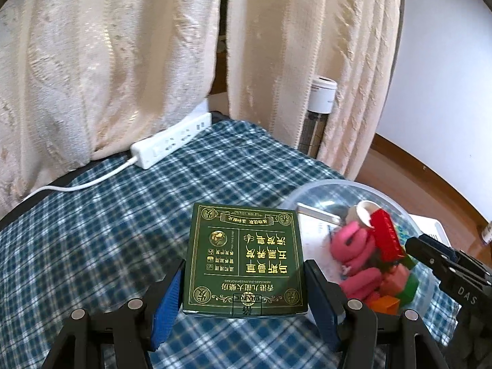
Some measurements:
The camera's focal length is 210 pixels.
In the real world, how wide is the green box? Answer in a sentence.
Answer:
Edge to edge, the green box spans 6.4 centimeters.
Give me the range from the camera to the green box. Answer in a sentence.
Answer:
The camera is separated from the green box by 10.9 centimeters.
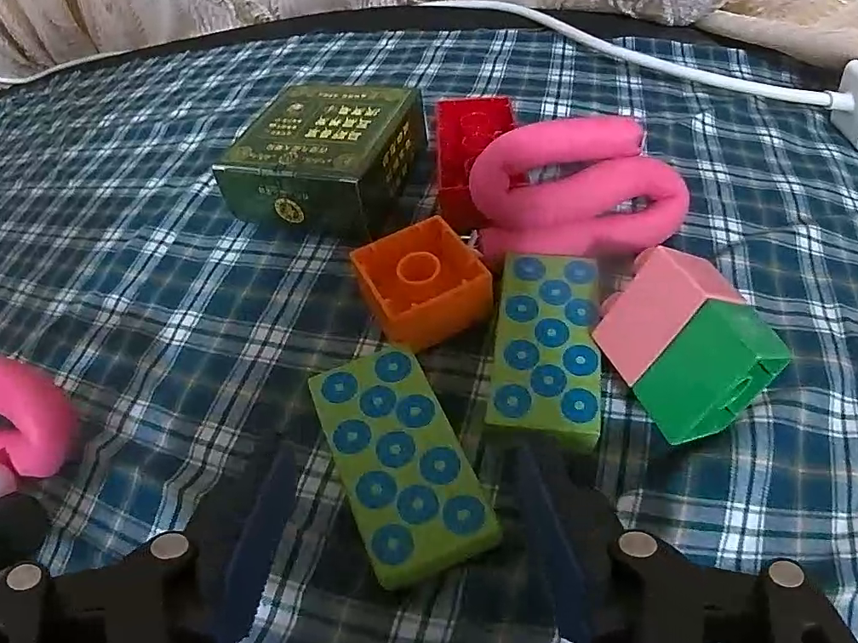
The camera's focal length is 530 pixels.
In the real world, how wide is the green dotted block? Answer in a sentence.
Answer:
Edge to edge, the green dotted block spans 3.0 centimeters.
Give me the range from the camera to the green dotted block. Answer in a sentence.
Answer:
The camera is separated from the green dotted block by 11.9 centimeters.
